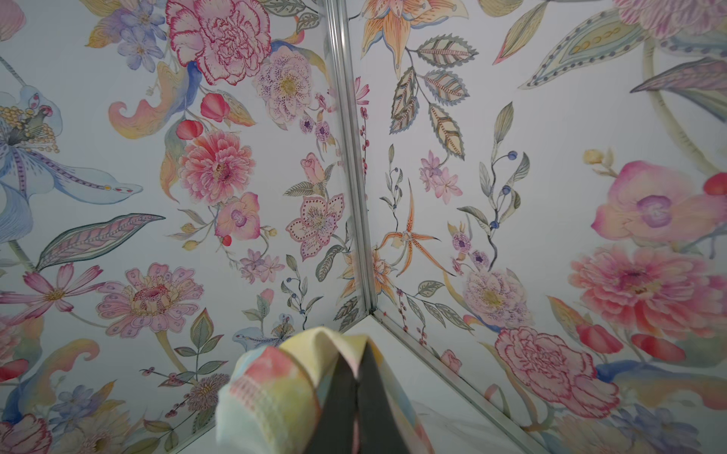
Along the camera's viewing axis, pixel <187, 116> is 0.43 meters out.
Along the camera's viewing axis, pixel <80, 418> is 0.45 meters out.
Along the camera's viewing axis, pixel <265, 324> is 0.62 meters out.
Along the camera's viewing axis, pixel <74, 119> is 0.36 meters out.
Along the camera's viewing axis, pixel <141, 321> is 0.47 meters out.
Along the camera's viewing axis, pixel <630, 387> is 0.32 meters out.
